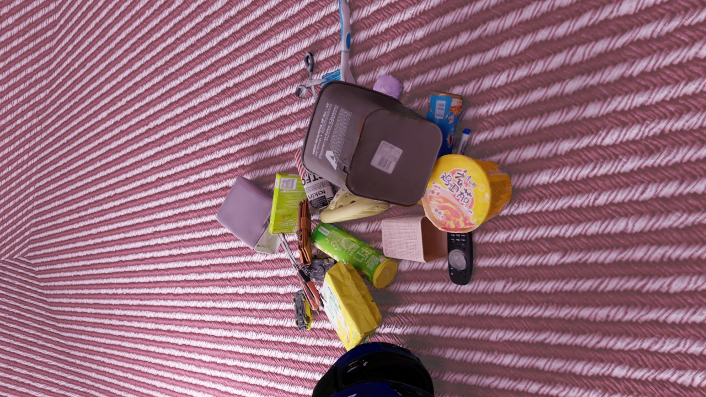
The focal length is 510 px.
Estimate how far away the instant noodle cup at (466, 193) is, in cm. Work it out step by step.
Edges: (421, 199), (510, 199)
Real span parallel to the image plane ≈ 15.9 cm
Apparent span = 510 - 421 = 89 px
Distance from the camera = focal length · real span / apparent span = 510 · 15.9 / 89 = 91.1 cm
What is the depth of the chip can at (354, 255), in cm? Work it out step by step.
Edges: (313, 230), (394, 278)
Real span parallel to the image plane ≈ 21.2 cm
Apparent span = √((394 - 313)² + (278 - 230)²) = 94 px
Distance from the camera = focal length · real span / apparent span = 510 · 21.2 / 94 = 115.0 cm
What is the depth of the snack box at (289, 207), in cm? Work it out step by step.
Edges: (292, 173), (285, 234)
Real span parallel to the image plane ≈ 15.2 cm
Apparent span = √((292 - 285)² + (234 - 173)²) = 61 px
Distance from the camera = focal length · real span / apparent span = 510 · 15.2 / 61 = 127.1 cm
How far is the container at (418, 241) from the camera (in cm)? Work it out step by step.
Edges: (382, 238), (447, 238)
Real span parallel to the image plane ≈ 13.0 cm
Apparent span = 447 - 382 = 65 px
Distance from the camera = focal length · real span / apparent span = 510 · 13.0 / 65 = 102.0 cm
